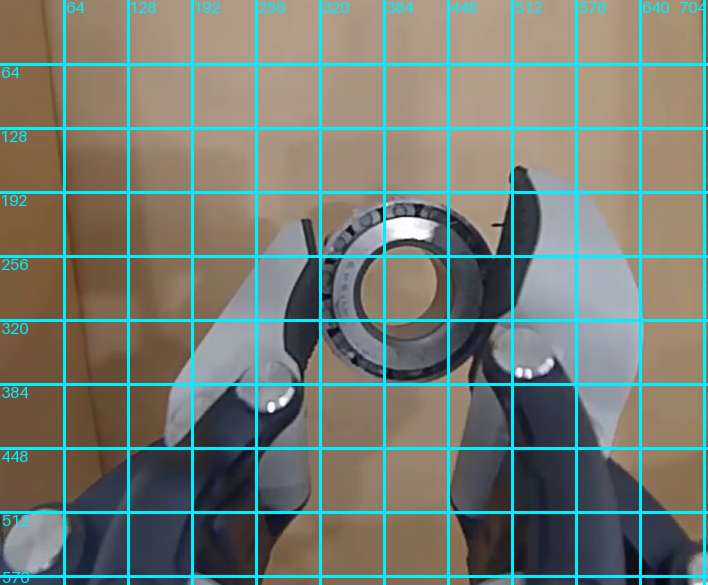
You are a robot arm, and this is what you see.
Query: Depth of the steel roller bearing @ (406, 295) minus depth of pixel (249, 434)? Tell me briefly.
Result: Close to 9.6 centimetres.
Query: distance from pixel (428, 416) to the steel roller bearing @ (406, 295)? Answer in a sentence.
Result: That's roughly 3.9 centimetres.
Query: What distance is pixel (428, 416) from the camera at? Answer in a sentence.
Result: Its depth is about 18.9 centimetres.
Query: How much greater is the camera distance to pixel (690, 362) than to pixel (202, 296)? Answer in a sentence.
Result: The gap is 2.6 centimetres.
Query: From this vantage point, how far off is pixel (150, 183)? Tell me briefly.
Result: Somewhere near 16.4 centimetres.
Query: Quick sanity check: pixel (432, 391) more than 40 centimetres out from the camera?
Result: no
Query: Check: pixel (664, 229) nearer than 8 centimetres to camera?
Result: no
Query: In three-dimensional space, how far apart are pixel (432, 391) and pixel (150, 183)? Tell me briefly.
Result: About 10.1 centimetres.
